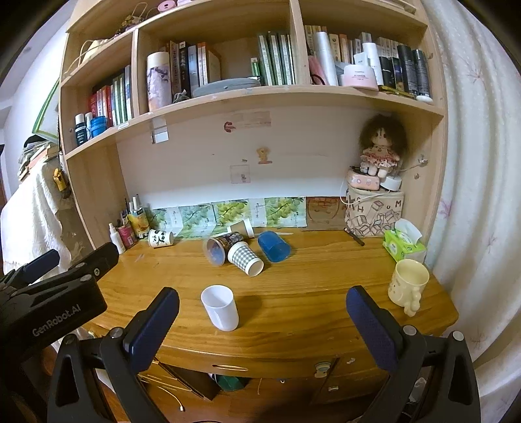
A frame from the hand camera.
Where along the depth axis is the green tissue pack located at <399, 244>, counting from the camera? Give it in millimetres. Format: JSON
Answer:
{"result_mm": 480}
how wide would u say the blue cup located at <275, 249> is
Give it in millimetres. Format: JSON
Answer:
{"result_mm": 65}
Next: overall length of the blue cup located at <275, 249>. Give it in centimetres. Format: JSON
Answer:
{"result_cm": 10.6}
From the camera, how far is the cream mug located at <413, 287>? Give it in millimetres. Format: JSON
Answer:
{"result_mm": 323}
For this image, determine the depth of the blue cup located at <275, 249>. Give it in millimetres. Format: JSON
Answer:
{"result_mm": 562}
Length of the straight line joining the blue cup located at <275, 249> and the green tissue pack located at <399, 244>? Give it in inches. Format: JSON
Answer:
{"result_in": 14.2}
